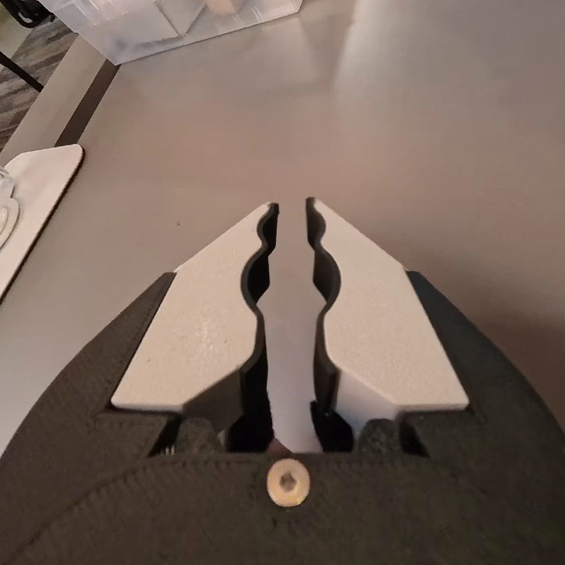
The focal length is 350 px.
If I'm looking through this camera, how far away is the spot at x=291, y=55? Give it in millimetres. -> Approximately 263 mm.
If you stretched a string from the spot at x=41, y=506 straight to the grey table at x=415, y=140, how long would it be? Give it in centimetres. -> It comes to 20.2 cm.
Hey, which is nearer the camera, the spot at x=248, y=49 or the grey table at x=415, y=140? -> The grey table at x=415, y=140, it seems.
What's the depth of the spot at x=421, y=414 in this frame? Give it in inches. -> About 2.5 in.
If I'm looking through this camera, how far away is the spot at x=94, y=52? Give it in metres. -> Approximately 0.471 m.
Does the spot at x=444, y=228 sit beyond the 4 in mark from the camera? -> Yes
